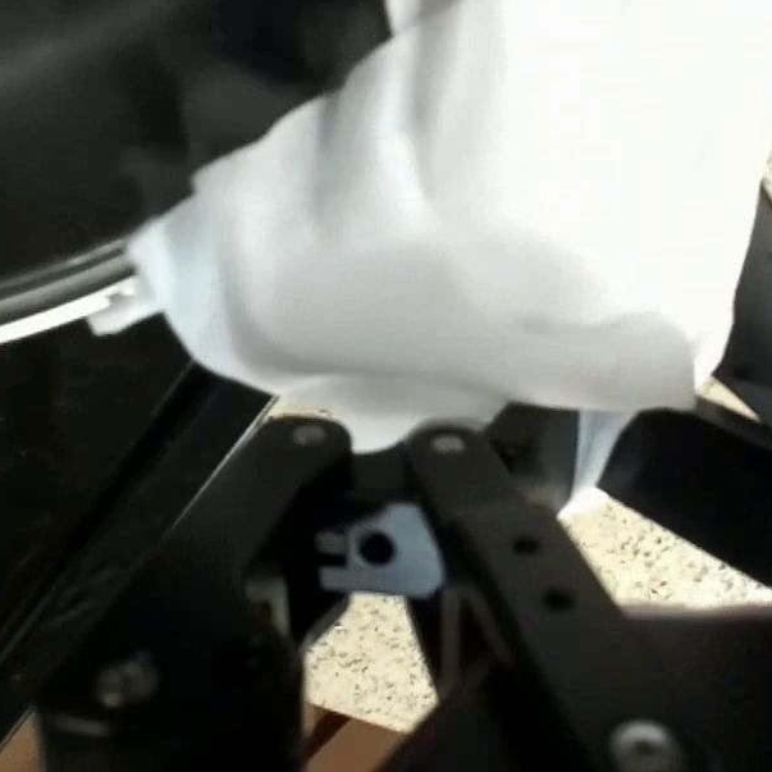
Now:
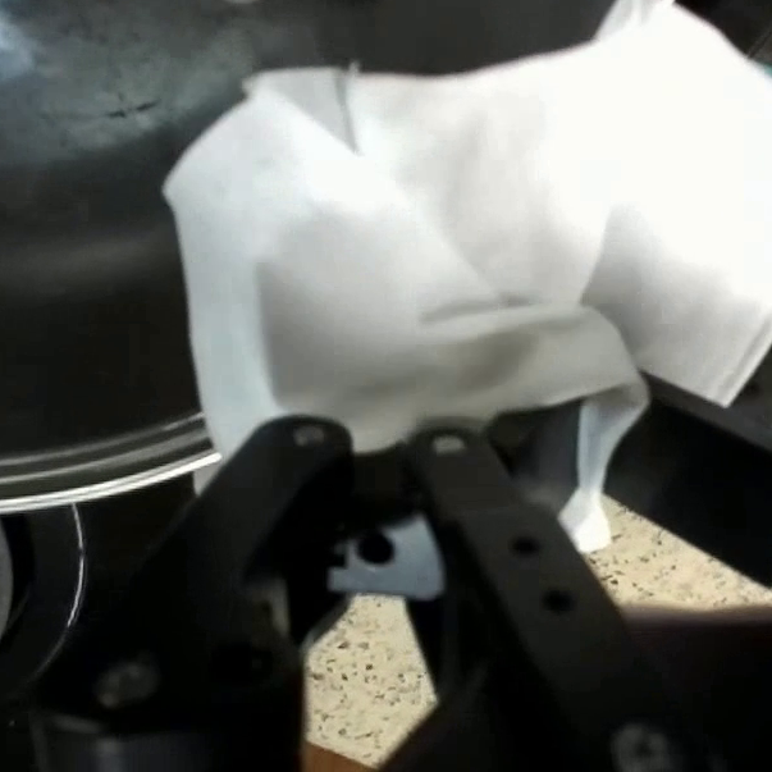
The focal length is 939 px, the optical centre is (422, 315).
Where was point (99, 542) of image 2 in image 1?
out of view
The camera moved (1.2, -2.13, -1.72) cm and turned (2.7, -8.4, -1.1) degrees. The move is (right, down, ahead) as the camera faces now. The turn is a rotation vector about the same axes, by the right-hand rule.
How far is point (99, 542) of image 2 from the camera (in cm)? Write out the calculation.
Match in image 1: out of view, so can't triangulate
Depth ≈ 27.5 cm
